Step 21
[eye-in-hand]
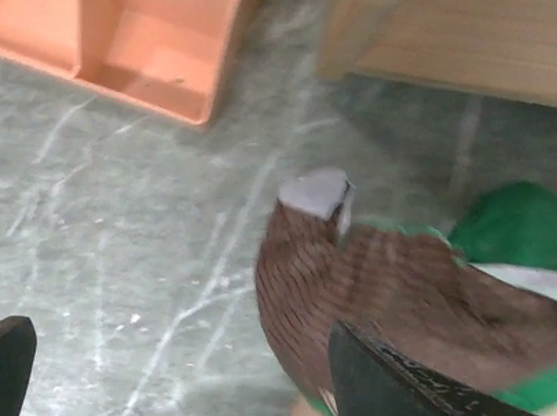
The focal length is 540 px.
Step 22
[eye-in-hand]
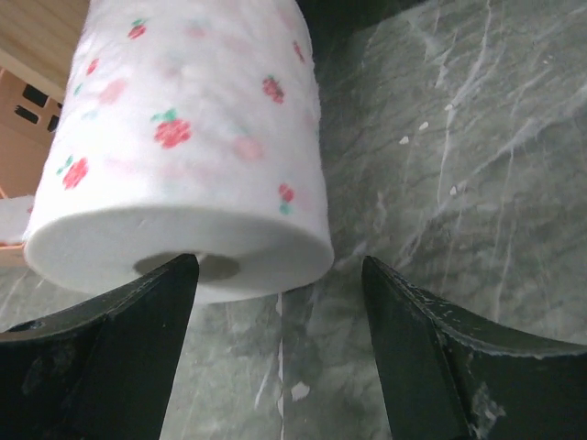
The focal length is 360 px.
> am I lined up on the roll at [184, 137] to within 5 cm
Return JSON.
{"value": false}
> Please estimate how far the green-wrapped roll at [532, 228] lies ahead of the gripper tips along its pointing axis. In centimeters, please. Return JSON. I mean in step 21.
{"value_cm": 9.9}
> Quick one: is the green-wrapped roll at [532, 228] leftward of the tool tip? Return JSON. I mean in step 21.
{"value": false}
